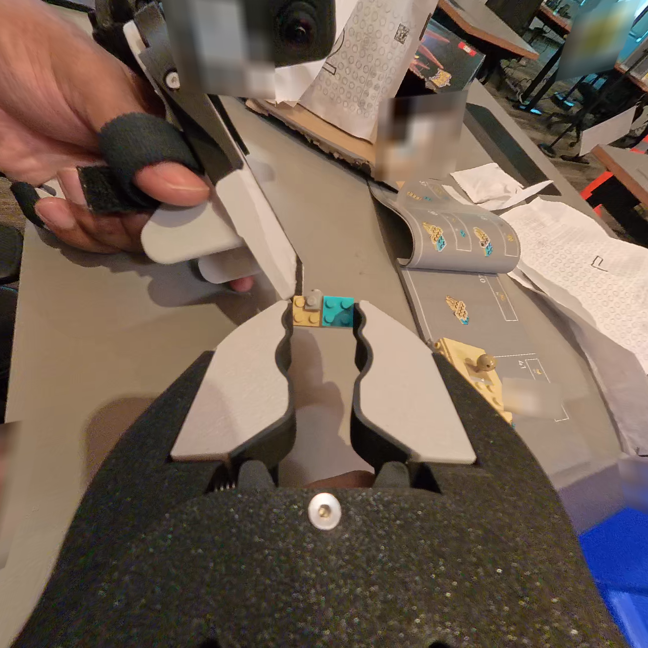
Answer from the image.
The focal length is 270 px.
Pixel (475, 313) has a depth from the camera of 10.2 inches.
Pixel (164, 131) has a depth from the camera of 4.3 inches.
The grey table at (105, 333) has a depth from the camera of 6.2 inches.
